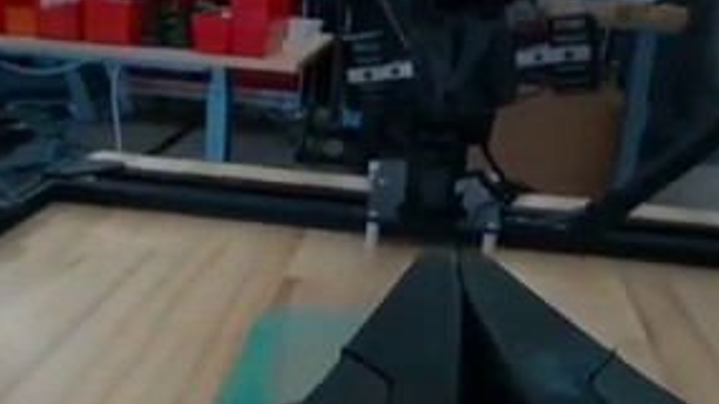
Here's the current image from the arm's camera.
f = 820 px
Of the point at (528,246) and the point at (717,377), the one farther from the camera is the point at (528,246).
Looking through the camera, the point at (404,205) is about 76 cm away.
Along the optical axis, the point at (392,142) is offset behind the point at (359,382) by 70 cm.
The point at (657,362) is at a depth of 57 cm.
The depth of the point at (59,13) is 224 cm.
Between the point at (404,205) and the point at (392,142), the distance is 6 cm.
